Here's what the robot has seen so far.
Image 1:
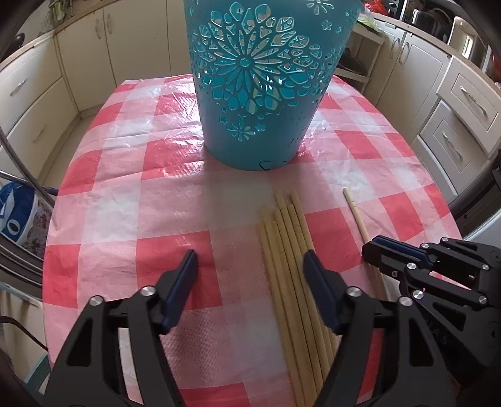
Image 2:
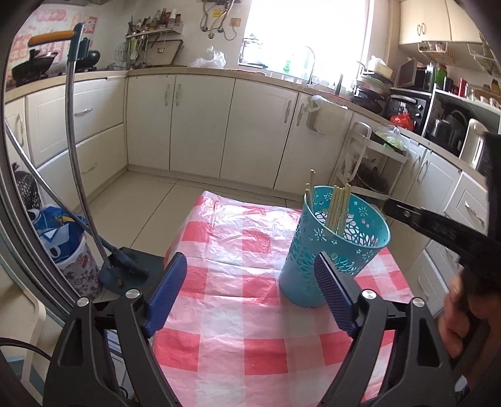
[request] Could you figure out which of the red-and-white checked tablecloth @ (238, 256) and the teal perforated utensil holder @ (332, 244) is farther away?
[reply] red-and-white checked tablecloth
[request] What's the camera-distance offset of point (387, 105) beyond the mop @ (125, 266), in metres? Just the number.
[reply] 0.646
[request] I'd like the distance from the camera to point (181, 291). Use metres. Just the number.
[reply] 0.251
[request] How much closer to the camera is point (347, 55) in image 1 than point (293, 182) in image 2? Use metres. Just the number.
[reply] 0.549
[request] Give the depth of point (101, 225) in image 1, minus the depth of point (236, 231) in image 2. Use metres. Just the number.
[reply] -0.263
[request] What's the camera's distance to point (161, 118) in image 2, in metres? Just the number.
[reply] 1.077
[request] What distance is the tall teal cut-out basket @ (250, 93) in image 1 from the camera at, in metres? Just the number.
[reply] 0.105
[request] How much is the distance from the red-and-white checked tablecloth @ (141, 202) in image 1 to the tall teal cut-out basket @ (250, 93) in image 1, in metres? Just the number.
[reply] 0.119
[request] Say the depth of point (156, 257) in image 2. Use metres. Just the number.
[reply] 0.765
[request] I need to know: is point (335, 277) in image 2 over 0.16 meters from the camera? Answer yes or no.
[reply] No
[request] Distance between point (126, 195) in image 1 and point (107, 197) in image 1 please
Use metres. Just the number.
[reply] 0.020
